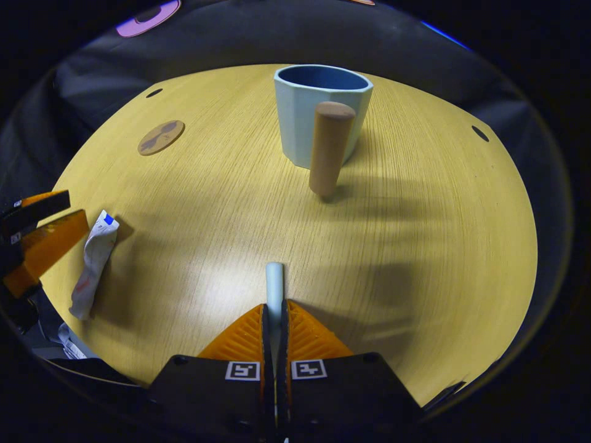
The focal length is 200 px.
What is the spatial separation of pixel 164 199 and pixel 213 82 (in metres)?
0.355

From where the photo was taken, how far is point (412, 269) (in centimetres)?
14.7

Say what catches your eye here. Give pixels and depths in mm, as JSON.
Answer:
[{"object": "wooden handle", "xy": [329, 147], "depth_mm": 105}, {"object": "toothbrush", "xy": [274, 285], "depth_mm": 137}, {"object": "coaster", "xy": [160, 137], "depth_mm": 222}, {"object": "cup", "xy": [297, 123], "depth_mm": 134}]

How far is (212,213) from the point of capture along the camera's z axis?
0.170 meters

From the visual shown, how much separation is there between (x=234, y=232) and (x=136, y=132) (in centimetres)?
32.8

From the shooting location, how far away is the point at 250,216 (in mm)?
168

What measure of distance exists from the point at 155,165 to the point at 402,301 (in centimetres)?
32.2

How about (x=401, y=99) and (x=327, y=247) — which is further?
(x=401, y=99)

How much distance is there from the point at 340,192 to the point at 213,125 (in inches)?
7.88

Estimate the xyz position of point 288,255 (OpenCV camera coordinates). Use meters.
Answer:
(-0.005, 0.031, 0.154)

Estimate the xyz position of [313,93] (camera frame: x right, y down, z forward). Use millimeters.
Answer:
(14, -93, 102)

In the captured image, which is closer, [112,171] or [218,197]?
[218,197]

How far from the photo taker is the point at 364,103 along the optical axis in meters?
0.111

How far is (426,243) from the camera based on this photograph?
0.156 m

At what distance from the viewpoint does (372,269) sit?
0.486ft

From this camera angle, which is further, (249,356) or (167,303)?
(167,303)

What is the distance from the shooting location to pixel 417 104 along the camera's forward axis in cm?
26.1

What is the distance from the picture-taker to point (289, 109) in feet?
0.413
